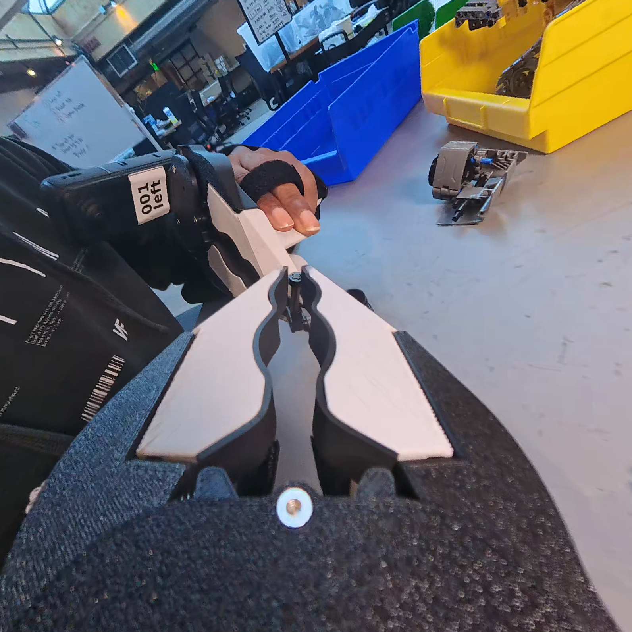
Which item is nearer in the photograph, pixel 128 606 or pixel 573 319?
pixel 128 606

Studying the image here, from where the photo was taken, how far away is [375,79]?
0.43m

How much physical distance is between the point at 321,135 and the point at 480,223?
19.02 inches

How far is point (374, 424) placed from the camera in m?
0.07

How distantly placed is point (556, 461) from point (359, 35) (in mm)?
2329

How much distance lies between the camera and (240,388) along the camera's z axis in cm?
7.7

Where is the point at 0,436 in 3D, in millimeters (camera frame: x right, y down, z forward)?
(-181, 68, 177)

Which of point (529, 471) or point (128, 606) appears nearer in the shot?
point (128, 606)

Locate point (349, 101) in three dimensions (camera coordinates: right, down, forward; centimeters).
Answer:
(4.2, -28.0, 40.0)

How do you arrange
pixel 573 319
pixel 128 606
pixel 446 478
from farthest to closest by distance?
pixel 573 319 > pixel 446 478 > pixel 128 606

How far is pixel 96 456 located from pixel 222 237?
7.18 inches

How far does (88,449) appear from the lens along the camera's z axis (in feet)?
0.21

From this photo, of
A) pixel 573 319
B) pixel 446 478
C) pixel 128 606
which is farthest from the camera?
pixel 573 319

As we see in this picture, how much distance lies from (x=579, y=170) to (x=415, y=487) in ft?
1.03

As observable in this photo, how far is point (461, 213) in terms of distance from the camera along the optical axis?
0.28 m

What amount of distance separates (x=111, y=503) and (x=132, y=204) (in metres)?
0.22

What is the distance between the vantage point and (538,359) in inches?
7.20

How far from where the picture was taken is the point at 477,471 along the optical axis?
0.06 m

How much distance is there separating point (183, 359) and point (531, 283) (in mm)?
221

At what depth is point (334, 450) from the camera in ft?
0.25

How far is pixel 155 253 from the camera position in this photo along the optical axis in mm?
394

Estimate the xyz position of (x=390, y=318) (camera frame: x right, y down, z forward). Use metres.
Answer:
(0.057, 0.000, 0.253)
